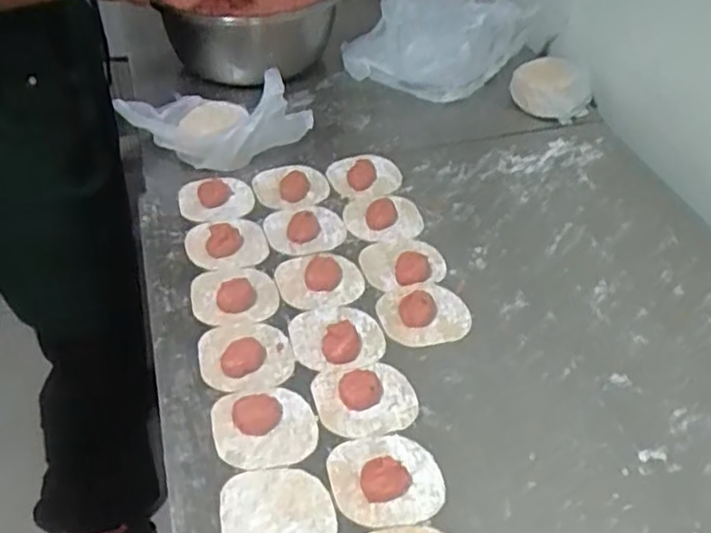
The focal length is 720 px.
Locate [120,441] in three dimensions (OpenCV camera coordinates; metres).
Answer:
(-0.449, 0.335, 1.337)

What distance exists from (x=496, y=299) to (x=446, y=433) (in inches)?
6.60

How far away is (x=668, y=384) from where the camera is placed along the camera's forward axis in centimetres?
66.7

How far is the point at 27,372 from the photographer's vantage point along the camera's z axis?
4.844ft

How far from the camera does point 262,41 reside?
36.49 inches

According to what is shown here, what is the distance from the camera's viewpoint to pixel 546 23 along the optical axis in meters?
1.07

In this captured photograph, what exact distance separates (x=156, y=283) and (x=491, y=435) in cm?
36.2

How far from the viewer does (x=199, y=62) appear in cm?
97.9

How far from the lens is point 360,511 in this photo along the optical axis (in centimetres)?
55.9

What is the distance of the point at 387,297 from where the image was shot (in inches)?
28.33

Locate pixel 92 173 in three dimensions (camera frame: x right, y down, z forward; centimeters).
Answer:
(-39.9, -14.2, 105.3)

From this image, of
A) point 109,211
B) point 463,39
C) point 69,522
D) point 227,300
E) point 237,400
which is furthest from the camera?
point 69,522

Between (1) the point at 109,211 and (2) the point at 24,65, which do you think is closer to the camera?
(2) the point at 24,65

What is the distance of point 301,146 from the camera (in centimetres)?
92.1

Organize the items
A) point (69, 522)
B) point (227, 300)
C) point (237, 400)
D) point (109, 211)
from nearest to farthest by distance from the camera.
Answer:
point (237, 400) < point (227, 300) < point (109, 211) < point (69, 522)

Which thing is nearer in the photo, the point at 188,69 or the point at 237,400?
the point at 237,400

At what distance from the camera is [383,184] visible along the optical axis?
0.85 metres

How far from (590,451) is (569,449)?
0.02 m

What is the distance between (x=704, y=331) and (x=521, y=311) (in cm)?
16.5

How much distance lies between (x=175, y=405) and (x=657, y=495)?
0.40 m

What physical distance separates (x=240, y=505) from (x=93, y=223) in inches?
27.51

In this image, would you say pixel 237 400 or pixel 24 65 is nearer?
pixel 237 400

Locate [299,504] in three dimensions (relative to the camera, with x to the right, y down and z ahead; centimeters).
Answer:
(-4.4, 18.5, 55.8)
